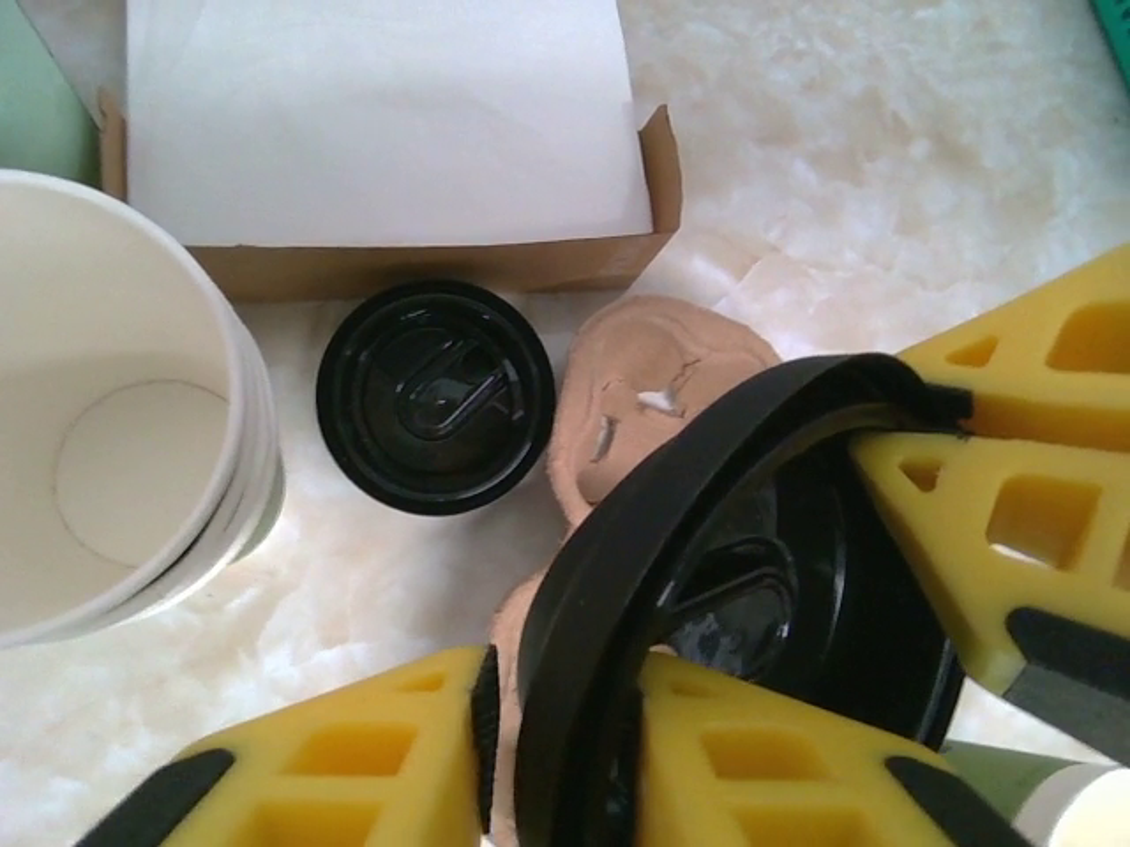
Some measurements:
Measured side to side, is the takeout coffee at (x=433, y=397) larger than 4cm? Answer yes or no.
yes
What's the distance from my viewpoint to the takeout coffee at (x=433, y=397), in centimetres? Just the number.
27.7
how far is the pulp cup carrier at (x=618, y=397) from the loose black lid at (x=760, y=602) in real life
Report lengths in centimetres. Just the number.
20.0
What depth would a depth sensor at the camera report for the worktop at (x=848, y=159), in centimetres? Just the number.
37.7
